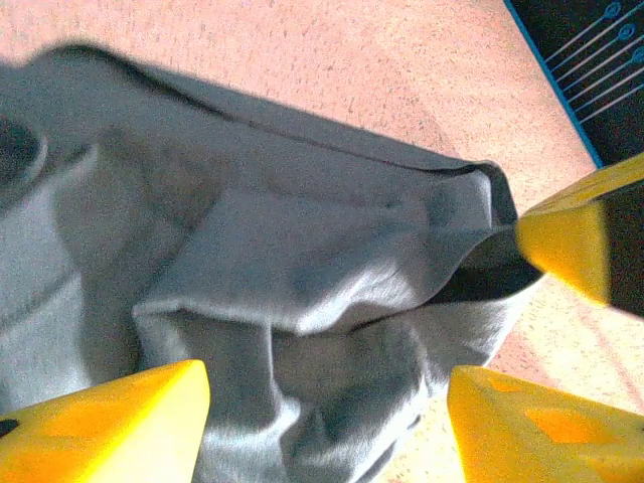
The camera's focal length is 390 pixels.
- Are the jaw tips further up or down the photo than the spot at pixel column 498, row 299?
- down
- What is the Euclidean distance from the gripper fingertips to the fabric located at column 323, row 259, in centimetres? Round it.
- 9cm
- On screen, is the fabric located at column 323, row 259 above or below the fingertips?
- above
